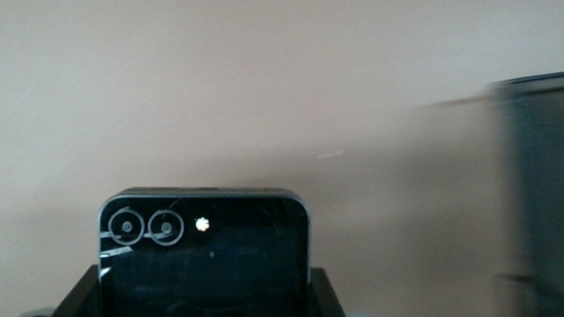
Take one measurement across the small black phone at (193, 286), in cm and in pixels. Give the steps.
Real size ≈ 7.1 cm
Opposite edges: (100, 286), (308, 286)
Size in the image = 308 - 100 = 208 px
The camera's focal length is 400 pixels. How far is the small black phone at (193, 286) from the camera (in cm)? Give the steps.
Distance = focal length * real size / size in the image = 400 * 7.1 / 208 = 13.7 cm
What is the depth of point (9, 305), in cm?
24.7
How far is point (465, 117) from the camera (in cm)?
26.8
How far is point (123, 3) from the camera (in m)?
0.251
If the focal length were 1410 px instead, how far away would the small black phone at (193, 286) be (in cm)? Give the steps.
Distance = focal length * real size / size in the image = 1410 * 7.1 / 208 = 48.1 cm
